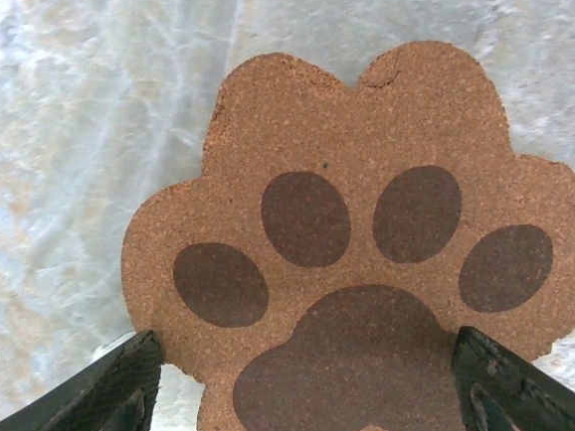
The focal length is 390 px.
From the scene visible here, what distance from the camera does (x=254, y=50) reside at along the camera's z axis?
95 mm

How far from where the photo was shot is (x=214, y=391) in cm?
10.1

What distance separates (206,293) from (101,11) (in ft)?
0.244

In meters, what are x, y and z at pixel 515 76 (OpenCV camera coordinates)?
(0.057, -0.034, 0.093)

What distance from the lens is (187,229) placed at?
94 millimetres

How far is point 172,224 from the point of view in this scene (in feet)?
0.309

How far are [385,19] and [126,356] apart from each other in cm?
9.6

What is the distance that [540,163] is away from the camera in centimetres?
9.0

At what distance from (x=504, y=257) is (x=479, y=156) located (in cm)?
2.6

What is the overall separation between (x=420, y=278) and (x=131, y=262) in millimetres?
70

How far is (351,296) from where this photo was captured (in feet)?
0.310

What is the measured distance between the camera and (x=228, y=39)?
9.5cm

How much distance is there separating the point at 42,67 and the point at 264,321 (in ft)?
0.277

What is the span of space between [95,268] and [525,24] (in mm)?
125

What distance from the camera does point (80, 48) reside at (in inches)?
3.82

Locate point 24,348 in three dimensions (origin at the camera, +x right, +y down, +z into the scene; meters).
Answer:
(-0.071, 0.036, 0.107)

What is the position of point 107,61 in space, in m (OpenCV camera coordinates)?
(-0.045, -0.039, 0.097)

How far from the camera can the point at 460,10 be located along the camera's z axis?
0.092 meters
